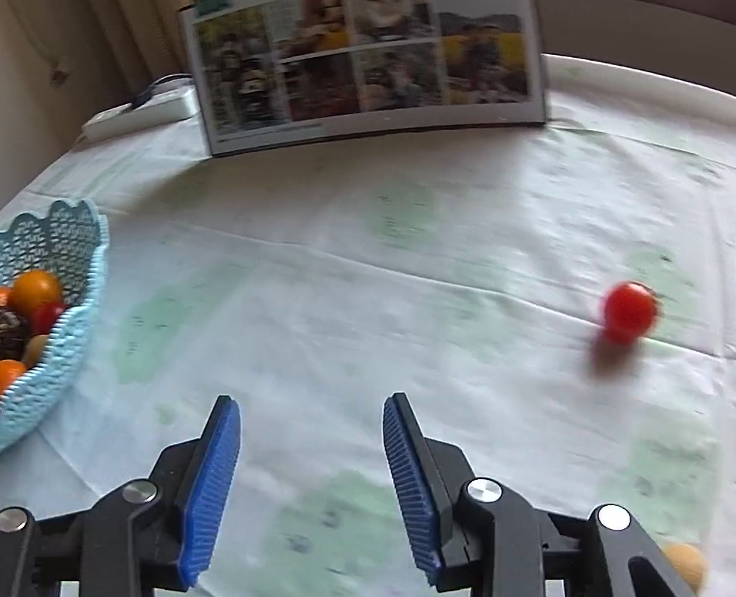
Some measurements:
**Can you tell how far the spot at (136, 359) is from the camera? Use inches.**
8.6 in

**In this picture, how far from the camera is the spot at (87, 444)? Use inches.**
7.2 in

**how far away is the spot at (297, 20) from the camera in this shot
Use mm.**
302 mm

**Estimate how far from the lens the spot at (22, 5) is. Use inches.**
20.4 in

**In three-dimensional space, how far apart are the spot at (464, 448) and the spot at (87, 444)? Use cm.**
18.0 cm

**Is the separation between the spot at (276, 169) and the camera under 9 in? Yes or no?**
No

